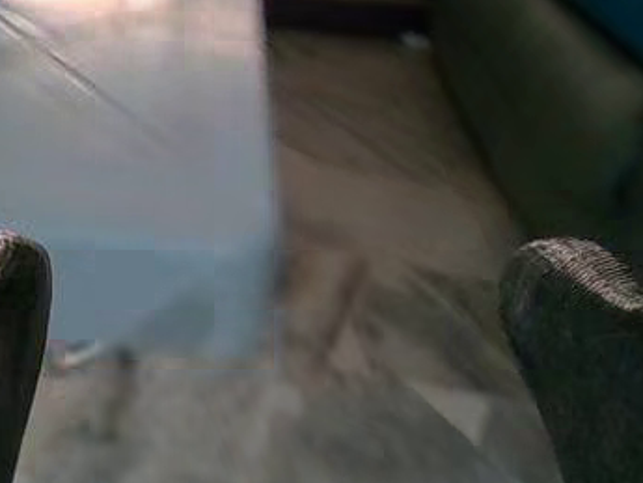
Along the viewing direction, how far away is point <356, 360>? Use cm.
Approximately 123.6 cm.
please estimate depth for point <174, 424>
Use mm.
Roughly 1052 mm.
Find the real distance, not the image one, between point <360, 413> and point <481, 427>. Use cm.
Straight line: 18.3 cm.
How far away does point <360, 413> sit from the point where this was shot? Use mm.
The depth is 1150 mm.
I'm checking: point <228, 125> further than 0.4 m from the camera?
no
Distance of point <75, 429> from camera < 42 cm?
no
